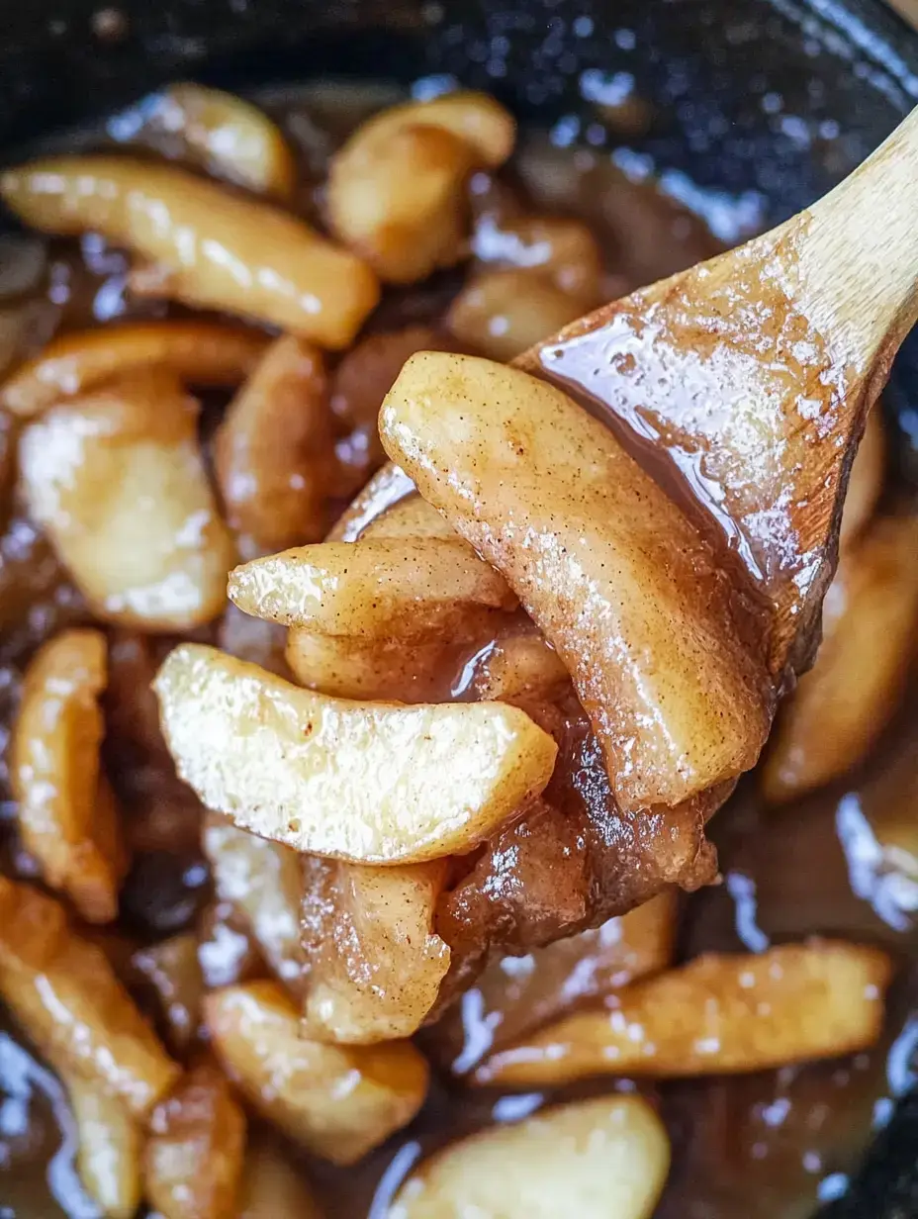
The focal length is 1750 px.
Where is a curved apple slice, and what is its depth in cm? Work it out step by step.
Position in the image: (347, 761)
Edge pixels: (164, 728), (530, 797)
Size in pixels = √((530 - 164)² + (797 - 728)²) = 372 px
Physical size ≈ 4.6 cm
Depth = focal length × physical size / size in pixels = 1750 × 4.6 / 372 = 21.6 cm
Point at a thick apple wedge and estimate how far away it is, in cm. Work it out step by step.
Position in the image: (589, 568)
Edge pixels: (428, 352), (739, 770)
Size in pixels = √((739 - 428)² + (770 - 352)²) = 521 px
Physical size ≈ 6.4 cm
Depth = focal length × physical size / size in pixels = 1750 × 6.4 / 521 = 21.5 cm
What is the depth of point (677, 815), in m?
0.218
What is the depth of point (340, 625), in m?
0.216
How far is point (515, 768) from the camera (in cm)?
20.4
